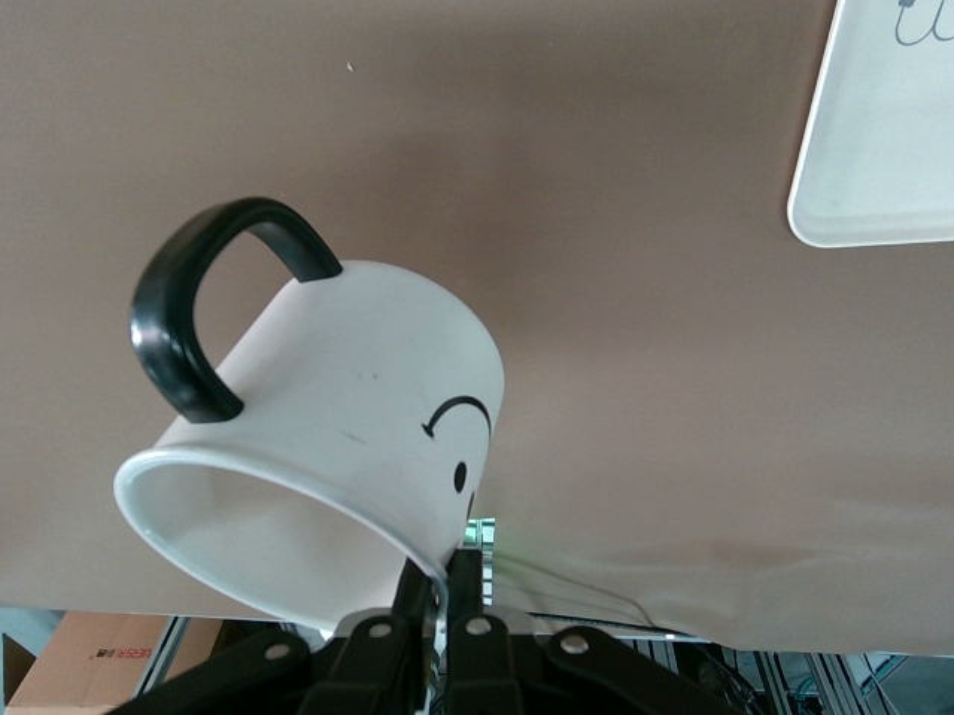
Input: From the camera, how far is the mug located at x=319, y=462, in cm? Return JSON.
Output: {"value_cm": 12.6}
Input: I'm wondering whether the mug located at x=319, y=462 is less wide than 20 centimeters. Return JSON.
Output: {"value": true}
